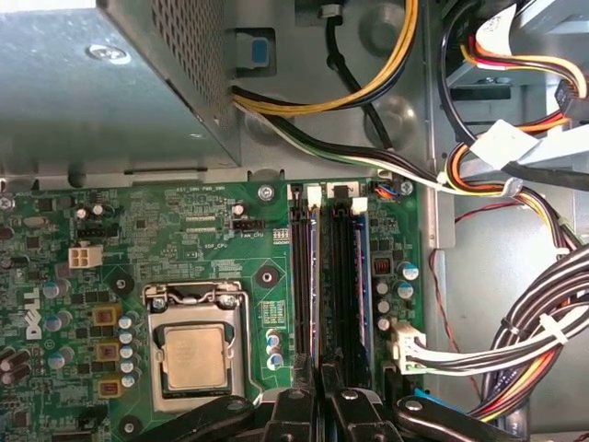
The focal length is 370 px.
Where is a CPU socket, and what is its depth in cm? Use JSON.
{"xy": [191, 354], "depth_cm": 18.3}
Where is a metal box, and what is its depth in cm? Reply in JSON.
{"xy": [111, 83], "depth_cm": 7.2}
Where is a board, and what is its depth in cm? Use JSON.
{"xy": [167, 216], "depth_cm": 18.8}
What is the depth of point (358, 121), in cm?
20.0
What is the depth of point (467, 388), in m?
0.207
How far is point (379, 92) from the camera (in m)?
0.149
